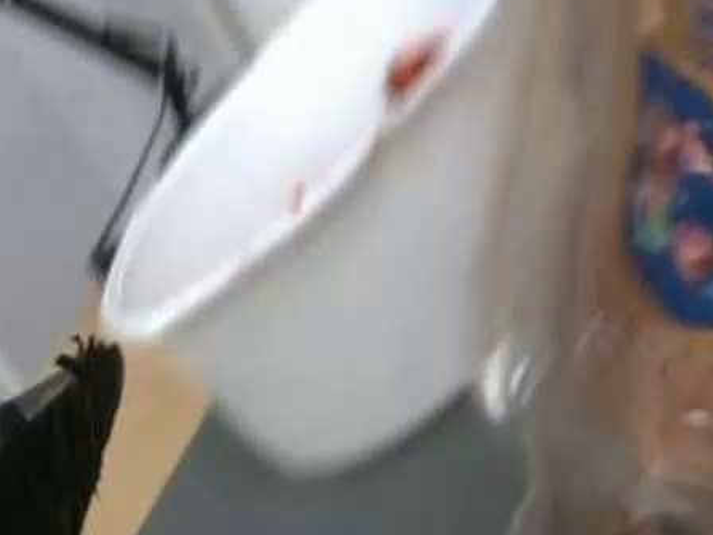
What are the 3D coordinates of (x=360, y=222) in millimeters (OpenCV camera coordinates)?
(2, -11, 259)

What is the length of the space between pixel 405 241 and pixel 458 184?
24 mm

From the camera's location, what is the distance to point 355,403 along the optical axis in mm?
294

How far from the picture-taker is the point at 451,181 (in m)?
0.27

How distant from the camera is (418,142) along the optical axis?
257 millimetres

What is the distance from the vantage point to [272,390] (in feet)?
0.97

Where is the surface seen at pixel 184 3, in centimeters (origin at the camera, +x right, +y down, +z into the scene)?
(-21.6, -24.9, 102.2)

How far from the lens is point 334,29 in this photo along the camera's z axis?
441 mm

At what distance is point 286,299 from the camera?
26.9 cm

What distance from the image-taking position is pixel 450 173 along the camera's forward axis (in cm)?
26.7

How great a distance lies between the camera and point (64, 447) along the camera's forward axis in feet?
0.35

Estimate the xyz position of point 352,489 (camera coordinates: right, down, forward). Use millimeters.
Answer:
(-1, 62, 285)

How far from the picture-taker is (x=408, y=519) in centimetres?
25.8

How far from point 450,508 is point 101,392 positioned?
0.15 meters
